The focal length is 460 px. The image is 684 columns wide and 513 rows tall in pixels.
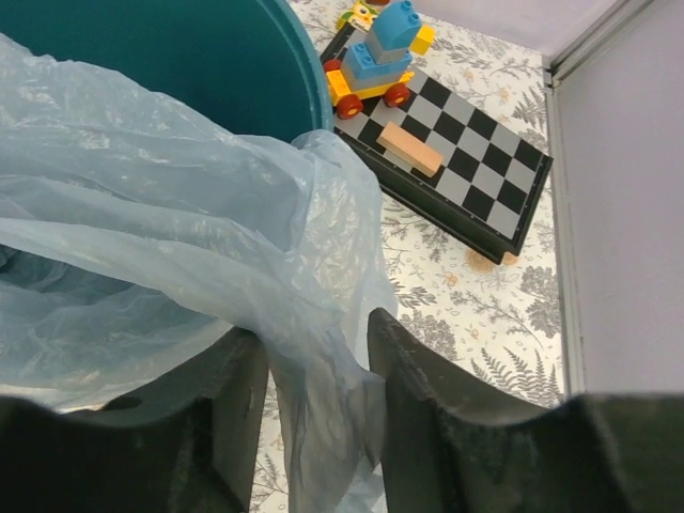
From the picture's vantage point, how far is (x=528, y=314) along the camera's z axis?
56.6 cm

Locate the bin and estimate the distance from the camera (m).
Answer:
(184, 53), 0.301 m

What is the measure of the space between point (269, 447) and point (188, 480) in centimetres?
40.0

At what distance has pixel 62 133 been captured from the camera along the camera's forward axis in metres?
0.139

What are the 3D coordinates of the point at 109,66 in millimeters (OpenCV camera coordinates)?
(-163, -133, 315)

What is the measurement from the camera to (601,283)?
61.6 centimetres

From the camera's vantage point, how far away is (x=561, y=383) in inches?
21.69

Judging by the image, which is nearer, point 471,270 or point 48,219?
point 48,219

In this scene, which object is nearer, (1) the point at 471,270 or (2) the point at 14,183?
(2) the point at 14,183

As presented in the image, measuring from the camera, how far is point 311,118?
23.6 centimetres

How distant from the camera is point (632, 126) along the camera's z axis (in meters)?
0.617

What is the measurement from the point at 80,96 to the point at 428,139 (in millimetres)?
456

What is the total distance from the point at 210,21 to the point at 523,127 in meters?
0.512

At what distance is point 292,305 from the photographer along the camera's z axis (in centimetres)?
12.5

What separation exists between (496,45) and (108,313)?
27.88 inches

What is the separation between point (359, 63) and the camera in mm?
473

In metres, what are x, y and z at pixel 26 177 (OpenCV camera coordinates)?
(-0.094, -0.023, 0.133)

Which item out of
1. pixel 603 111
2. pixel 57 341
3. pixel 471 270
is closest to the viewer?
pixel 57 341
